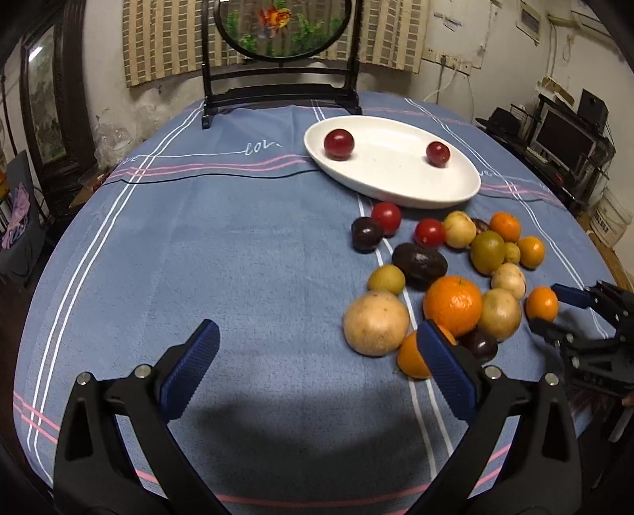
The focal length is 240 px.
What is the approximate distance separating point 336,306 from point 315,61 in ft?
3.906

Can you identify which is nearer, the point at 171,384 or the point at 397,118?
the point at 171,384

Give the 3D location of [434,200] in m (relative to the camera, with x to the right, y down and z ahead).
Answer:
(0.119, -0.051, 0.223)

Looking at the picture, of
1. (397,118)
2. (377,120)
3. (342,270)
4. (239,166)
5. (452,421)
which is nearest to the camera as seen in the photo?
(452,421)

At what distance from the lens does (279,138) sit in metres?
0.358

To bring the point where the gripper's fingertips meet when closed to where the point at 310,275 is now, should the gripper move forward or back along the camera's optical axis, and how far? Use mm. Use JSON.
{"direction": "forward", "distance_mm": 64}

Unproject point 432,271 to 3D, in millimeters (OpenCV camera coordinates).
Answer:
(87, 15, 170)

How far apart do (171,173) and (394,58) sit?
110.7cm

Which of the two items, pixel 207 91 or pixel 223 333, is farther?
pixel 207 91

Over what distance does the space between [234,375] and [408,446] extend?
11.9 cm

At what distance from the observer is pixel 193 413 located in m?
0.113

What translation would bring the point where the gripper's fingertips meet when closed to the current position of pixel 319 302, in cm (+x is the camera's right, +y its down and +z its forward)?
(0.2, 0.3, 4.8)

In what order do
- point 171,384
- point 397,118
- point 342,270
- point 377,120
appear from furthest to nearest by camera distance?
point 397,118 → point 377,120 → point 342,270 → point 171,384

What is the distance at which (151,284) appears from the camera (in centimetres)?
17.5

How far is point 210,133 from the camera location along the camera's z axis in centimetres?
38.9

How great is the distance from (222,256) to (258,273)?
0.039 meters

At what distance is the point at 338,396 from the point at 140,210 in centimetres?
28.6

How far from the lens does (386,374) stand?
142mm

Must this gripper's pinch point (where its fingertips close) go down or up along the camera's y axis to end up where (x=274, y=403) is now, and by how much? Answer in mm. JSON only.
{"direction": "down", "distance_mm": 58}

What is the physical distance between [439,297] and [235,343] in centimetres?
14.2

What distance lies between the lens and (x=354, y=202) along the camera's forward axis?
0.854 ft

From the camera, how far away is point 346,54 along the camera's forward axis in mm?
820

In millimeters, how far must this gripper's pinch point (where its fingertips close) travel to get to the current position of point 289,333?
41

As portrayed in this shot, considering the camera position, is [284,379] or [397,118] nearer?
[284,379]

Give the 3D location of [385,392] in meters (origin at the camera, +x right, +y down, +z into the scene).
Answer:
(0.044, 0.091, 0.133)

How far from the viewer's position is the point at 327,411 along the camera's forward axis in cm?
12.4

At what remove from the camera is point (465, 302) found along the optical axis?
140 mm
